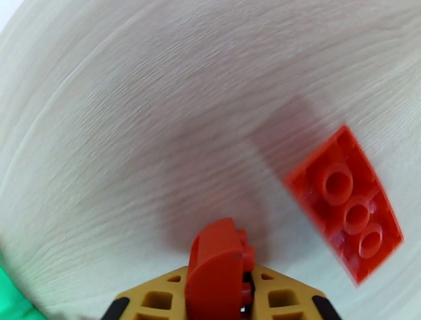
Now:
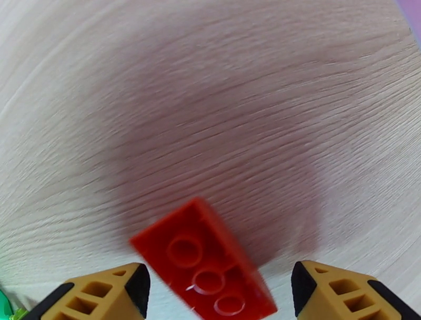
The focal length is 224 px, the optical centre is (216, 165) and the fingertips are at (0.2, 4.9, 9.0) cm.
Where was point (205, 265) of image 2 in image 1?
[354, 198]
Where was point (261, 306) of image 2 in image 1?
[393, 236]
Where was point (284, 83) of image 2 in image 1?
[365, 44]
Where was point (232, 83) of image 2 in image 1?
[330, 43]
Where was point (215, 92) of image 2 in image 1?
[319, 50]
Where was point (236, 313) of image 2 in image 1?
[375, 250]
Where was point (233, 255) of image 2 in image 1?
[377, 181]
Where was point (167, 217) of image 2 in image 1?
[324, 148]
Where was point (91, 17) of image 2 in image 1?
out of view
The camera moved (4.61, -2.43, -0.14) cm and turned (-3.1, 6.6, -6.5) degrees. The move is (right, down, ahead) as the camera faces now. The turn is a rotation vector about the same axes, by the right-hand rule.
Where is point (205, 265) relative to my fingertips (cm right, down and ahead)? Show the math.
In image 1: (354, 198)
Lens distortion: too large to triangulate
Depth by eye ~ 7.8 cm
Right of the camera ~ -0.4 cm
Down from the camera ~ 3.8 cm
Offset = (right, down, depth) - fingertips = (-0.4, 3.8, 7.8) - (0.2, 4.9, 9.0) = (-0.6, -1.1, -1.2) cm
Between the fingers? maybe
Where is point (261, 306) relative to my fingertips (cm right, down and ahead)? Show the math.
In image 1: (393, 236)
Lens distortion: too large to triangulate
Depth by eye ~ 7.9 cm
Right of the camera ~ 1.9 cm
Down from the camera ~ 6.1 cm
Offset = (right, down, depth) - fingertips = (1.9, 6.1, 7.9) - (0.2, 4.9, 9.0) = (1.7, 1.2, -1.1) cm
Between the fingers? yes
